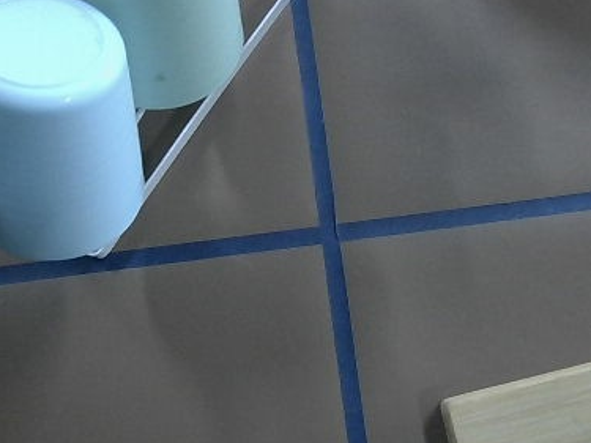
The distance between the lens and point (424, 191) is 39.2 cm.
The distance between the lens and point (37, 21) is 24.8 cm.
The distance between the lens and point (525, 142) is 39.6 cm.
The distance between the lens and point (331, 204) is 39.0 cm.
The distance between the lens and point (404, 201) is 39.1 cm.
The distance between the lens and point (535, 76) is 40.2 cm.
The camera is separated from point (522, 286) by 38.3 cm.
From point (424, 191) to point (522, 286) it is 7.1 cm.
